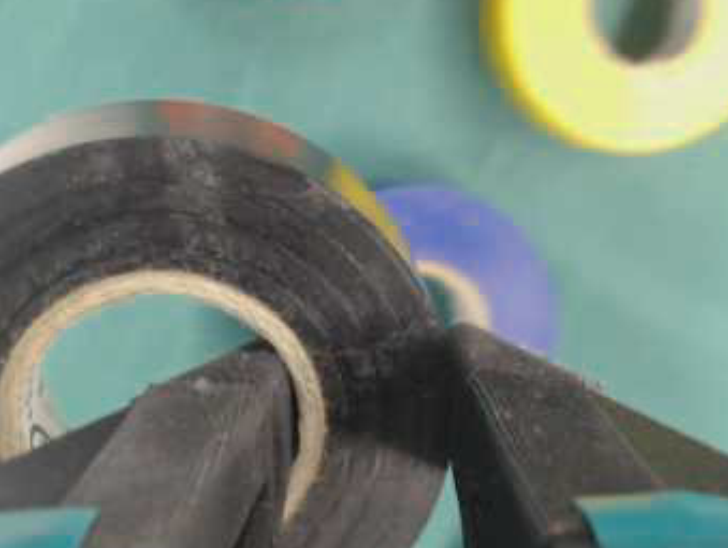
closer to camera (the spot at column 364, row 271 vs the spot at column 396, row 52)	The spot at column 364, row 271
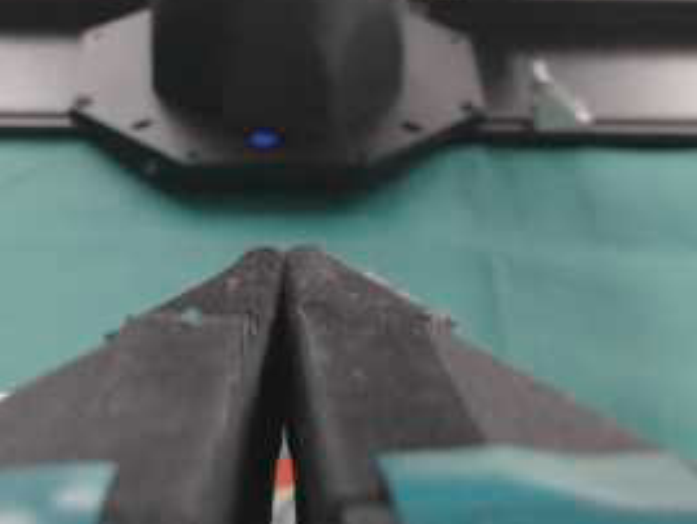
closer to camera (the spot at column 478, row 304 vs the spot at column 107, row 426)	The spot at column 107, row 426
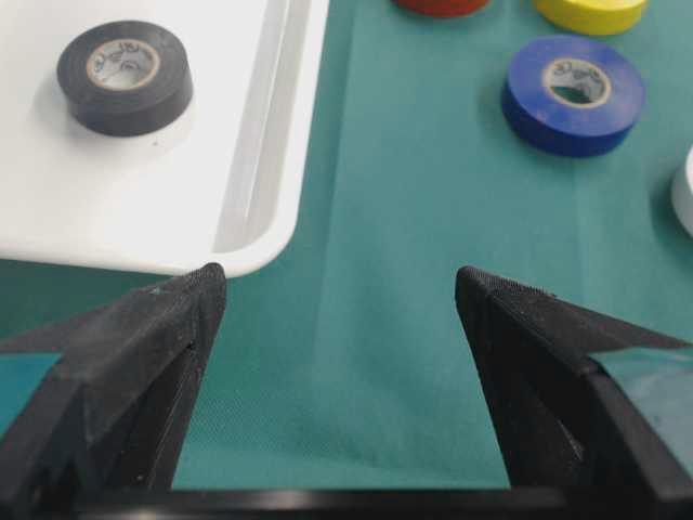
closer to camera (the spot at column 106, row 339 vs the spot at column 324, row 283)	The spot at column 106, row 339
